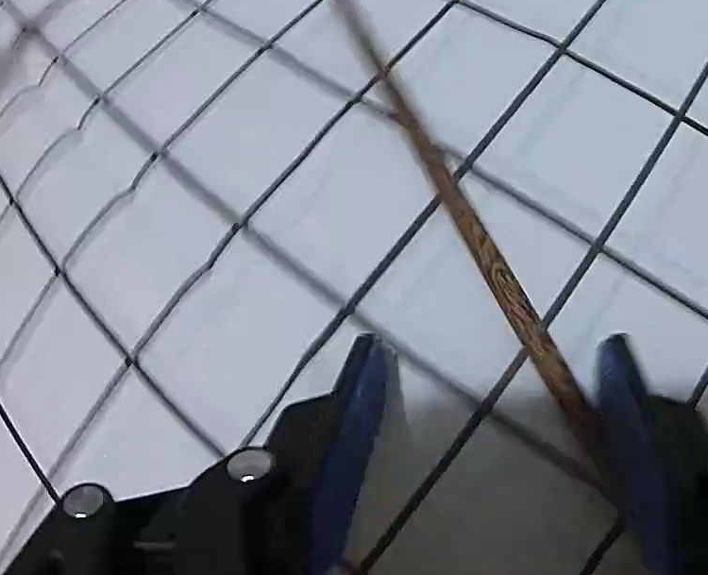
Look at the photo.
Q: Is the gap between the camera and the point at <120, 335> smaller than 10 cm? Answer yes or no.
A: No
